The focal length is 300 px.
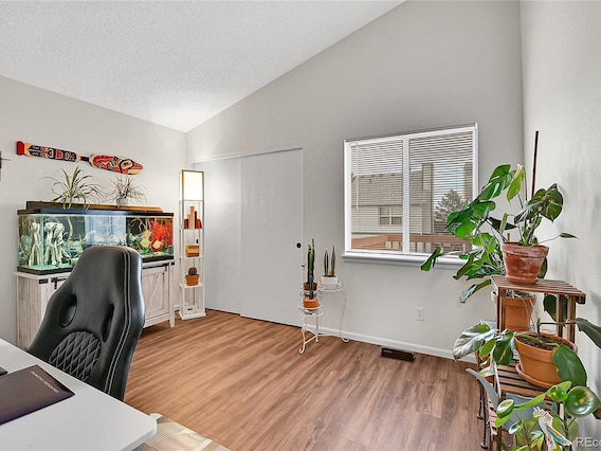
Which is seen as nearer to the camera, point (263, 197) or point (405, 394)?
point (405, 394)

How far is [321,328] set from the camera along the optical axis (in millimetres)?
3227

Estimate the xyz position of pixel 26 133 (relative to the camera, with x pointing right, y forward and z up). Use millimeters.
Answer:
(-2488, 2790, 833)

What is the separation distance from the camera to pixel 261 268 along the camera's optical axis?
12.1 ft

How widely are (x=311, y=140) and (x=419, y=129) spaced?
1106 mm

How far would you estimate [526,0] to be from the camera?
2.12 meters

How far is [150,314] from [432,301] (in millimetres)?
2810

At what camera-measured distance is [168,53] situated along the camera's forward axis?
2.74 metres

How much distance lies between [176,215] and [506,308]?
3.86m

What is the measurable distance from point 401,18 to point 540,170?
6.29 feet

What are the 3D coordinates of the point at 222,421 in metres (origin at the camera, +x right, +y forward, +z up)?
(-0.46, 1.81, -1.17)

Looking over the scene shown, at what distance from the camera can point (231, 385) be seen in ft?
7.21

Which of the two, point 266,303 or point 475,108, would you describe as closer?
point 475,108

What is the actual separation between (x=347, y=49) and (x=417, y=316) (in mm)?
2717

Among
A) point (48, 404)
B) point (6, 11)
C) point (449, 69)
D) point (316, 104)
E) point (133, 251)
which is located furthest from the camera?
point (316, 104)

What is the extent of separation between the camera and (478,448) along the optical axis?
62.0 inches

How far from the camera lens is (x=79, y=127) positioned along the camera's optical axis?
10.3 feet

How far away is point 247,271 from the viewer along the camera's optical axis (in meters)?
3.80

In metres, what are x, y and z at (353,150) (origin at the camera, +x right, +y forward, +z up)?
(0.55, 3.12, 0.77)

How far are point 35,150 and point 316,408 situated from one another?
10.7ft

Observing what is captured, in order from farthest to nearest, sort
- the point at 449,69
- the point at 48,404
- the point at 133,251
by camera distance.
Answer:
the point at 449,69 > the point at 133,251 > the point at 48,404

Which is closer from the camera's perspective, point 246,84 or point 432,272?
point 432,272

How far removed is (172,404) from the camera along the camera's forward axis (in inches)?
77.8
